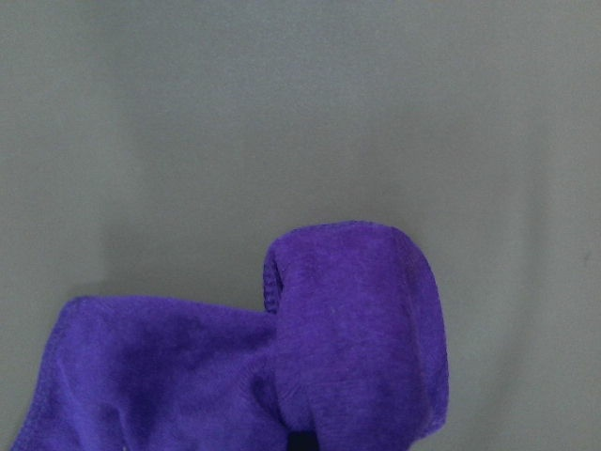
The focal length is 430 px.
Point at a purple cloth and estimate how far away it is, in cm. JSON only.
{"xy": [341, 362], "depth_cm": 13.9}
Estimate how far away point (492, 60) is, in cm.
17.9
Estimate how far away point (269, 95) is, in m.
0.177
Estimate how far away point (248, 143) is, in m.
0.180
